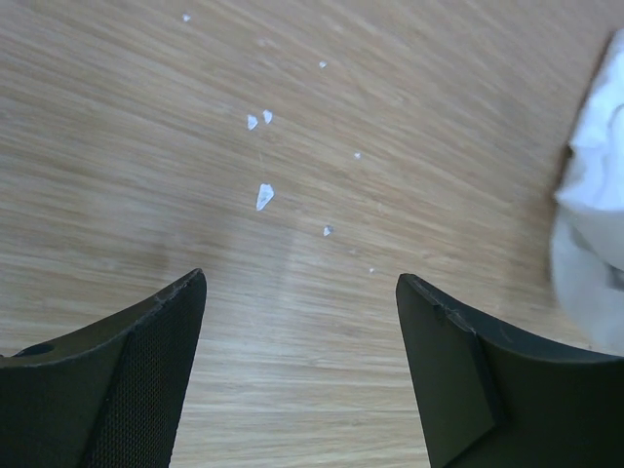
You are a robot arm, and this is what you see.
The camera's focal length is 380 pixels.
The forward distance from the fingertips along the gripper's axis to the white cloth @ (581, 243) is 6.0 inches.
The lateral correction needed for the white cloth @ (581, 243) is to the right.
